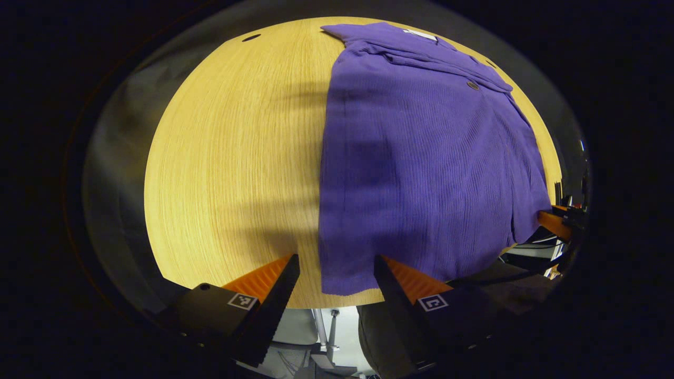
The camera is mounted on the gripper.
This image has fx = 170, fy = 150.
**Range to point 261,255?
a. 46.0 centimeters
b. 14.8 centimeters
c. 26.1 centimeters
d. 81.1 centimeters**
b

**I want to know how far point 249,132 is from the camera.
a. 15.9 centimeters
b. 10.0 centimeters**
a

**Range to point 284,188?
a. 15.4 centimeters
b. 23.3 centimeters
c. 10.2 centimeters**
a

